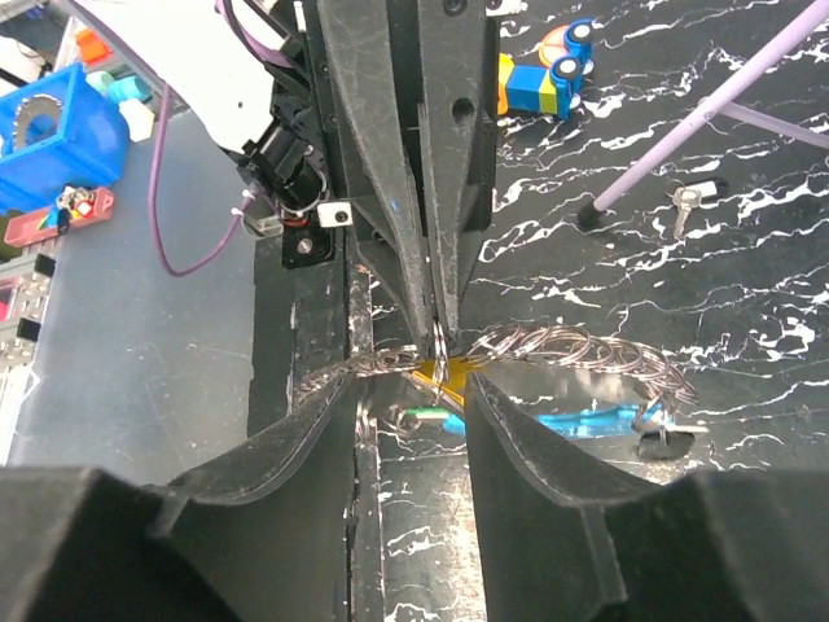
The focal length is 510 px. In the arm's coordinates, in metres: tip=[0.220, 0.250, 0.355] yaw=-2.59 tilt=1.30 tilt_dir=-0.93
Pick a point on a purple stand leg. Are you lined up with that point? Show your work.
Purple stand leg: at (805, 25)
Where the gripper would land if lowered vertically: (535, 490)
Offset right in the picture ≈ 0.205 m
Offset up in the picture ≈ 0.244 m
Picture right, in the arm's axes = (cos(yaw), sin(yaw)) = (cos(-2.59), sin(-2.59)) = (-0.852, -0.524)
Picture up, in the arm's axes = (-sin(yaw), cos(yaw)) = (0.524, -0.852)
Move = offset right × picture right + offset up × picture up = 0.205 × (-0.852, -0.524) + 0.244 × (0.524, -0.852) = (-0.047, -0.315) m
Target = tip + move = (0.220, 0.250) + (-0.047, -0.315) = (0.173, -0.065) m
Distance to move = √((-0.047)² + (-0.315)²) = 0.318 m
Lined up (within 0.02 m)? 0.318 ≥ 0.02, so no
